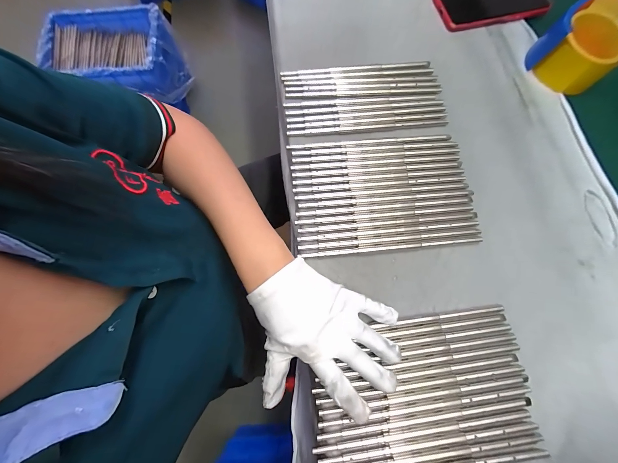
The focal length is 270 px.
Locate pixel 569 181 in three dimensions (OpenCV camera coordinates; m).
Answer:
(0.325, -0.063, 0.334)

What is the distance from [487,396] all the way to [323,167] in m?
0.300

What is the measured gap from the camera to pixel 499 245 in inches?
12.55

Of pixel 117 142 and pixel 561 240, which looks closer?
pixel 117 142

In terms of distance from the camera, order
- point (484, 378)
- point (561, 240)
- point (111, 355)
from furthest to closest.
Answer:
point (561, 240) → point (484, 378) → point (111, 355)

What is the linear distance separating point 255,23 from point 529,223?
58.67 inches

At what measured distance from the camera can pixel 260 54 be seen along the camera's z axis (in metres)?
1.245

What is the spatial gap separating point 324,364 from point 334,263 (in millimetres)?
108

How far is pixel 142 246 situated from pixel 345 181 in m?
0.227

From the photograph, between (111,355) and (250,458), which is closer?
(111,355)

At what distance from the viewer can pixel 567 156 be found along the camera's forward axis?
0.343m

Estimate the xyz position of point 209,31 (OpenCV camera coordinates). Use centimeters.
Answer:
(-47.9, -95.9, 128.8)

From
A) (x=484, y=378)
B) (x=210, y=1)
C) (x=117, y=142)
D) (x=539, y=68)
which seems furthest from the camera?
(x=210, y=1)

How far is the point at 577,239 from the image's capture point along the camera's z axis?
316mm

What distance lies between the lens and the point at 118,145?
0.230 meters

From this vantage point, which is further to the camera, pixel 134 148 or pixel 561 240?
pixel 561 240

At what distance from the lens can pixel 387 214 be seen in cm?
32.0

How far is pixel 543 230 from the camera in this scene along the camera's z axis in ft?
1.054

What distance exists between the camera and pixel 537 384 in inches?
10.65

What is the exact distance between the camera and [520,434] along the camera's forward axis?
0.257m

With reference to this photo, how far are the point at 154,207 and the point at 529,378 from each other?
1.288 feet

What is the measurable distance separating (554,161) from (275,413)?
1.110 m

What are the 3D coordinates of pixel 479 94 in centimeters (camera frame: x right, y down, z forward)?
(23.2, -18.7, 36.6)
